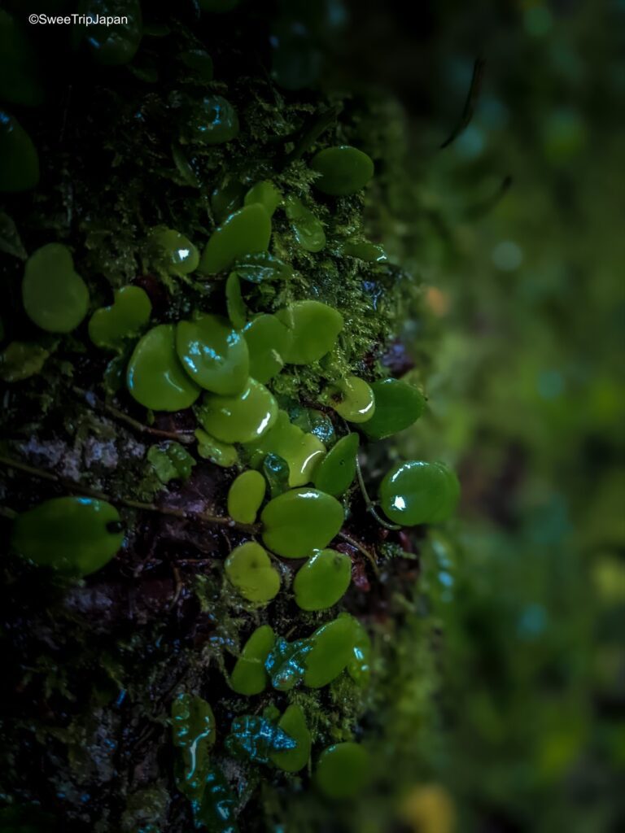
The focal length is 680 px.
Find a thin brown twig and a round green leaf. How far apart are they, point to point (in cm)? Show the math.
Thin brown twig: at (136, 422), depth ≈ 9.2 cm
Round green leaf: at (68, 534), depth ≈ 8.5 cm
Offset across the image ≈ 1.5 cm
Depth offset = 9.2 − 8.5 = 0.7 cm
Total distance = √(offset across the image² + depth offset²) = √(1.5² + 0.7²) = 1.7 cm
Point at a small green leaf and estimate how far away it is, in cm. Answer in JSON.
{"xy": [287, 662], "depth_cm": 9.6}
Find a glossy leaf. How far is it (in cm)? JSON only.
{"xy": [160, 372], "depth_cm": 9.0}
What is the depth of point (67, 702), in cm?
9.1
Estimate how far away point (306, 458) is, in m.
0.098
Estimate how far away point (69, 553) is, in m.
0.086
